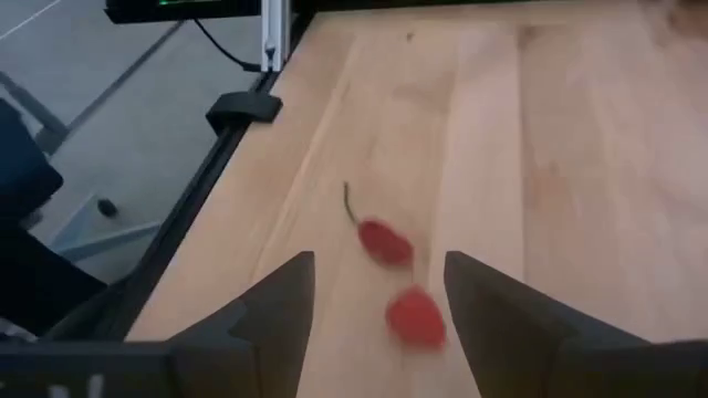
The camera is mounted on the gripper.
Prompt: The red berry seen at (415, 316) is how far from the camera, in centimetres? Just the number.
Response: 16.0

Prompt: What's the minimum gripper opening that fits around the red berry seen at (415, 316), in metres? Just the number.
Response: 0.029

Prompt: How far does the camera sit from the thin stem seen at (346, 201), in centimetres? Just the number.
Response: 21.9

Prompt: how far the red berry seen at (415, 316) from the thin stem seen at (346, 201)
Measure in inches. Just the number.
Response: 3.3

